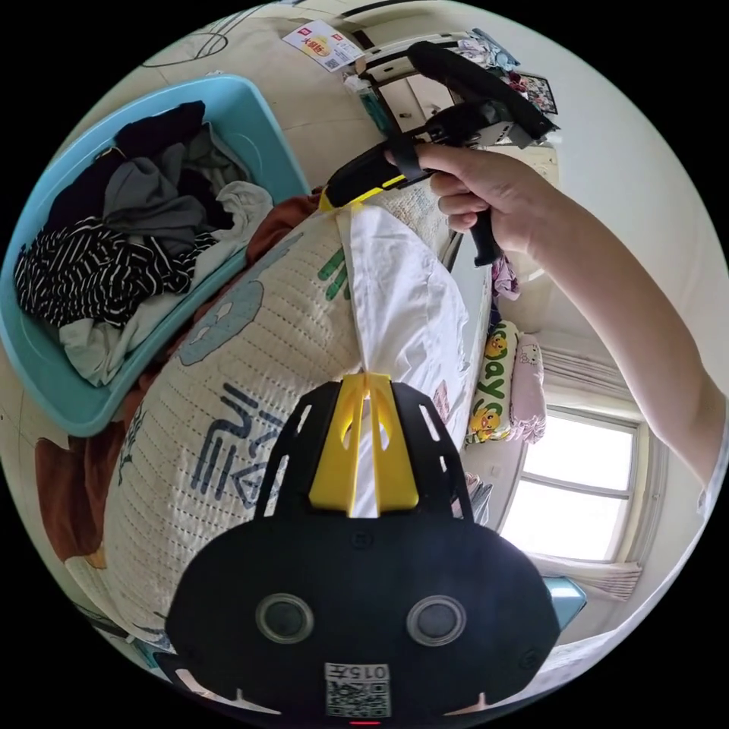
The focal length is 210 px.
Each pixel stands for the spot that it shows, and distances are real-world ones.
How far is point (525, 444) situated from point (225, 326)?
97.32 inches

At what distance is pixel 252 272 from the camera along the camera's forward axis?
17.9 centimetres

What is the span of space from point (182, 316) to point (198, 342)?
6.39 inches

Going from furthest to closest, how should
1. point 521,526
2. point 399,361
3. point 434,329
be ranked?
1. point 521,526
2. point 434,329
3. point 399,361

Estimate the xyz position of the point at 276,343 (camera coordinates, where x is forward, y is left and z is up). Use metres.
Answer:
(0.152, 0.068, 0.021)

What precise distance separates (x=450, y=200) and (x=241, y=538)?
0.24 m

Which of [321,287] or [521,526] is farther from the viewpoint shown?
[521,526]

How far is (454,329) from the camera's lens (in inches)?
18.36

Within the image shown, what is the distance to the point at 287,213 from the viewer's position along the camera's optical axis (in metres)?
0.30

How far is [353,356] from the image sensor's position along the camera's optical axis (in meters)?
0.21

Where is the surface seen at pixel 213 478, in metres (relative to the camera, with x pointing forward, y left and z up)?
(0.114, 0.106, -0.074)

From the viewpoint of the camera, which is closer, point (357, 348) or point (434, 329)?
point (357, 348)

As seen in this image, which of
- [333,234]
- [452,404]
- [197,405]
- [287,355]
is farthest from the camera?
[452,404]

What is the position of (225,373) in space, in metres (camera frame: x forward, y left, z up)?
(0.131, 0.100, -0.001)

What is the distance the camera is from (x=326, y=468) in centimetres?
7.1

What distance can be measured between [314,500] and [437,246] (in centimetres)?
47.3

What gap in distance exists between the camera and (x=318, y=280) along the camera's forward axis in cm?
17.7

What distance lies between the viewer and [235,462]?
125 mm

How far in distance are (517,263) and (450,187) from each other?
7.472 ft

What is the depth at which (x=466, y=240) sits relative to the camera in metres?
0.53

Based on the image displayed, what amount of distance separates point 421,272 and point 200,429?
337 millimetres

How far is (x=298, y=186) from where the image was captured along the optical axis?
0.32m

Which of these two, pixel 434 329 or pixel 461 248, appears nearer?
pixel 434 329
